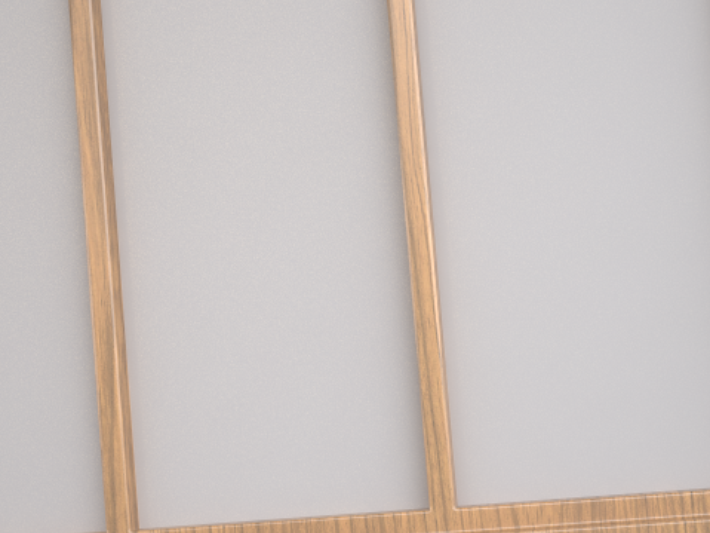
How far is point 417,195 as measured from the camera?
0.52 m

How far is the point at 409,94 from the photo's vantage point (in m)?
0.53

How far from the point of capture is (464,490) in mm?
3785

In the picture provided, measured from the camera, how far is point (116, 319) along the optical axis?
1.78 feet

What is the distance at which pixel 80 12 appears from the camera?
555mm

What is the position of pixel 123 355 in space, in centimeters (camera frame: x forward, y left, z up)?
(55, 10, -4)

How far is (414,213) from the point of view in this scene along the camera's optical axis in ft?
1.71

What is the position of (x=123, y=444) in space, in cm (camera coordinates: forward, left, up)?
(54, 9, -7)

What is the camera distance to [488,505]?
0.51m

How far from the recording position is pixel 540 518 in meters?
0.50

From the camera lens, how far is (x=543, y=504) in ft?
1.65

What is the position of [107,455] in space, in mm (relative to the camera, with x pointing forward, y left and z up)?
(536, 101, -77)
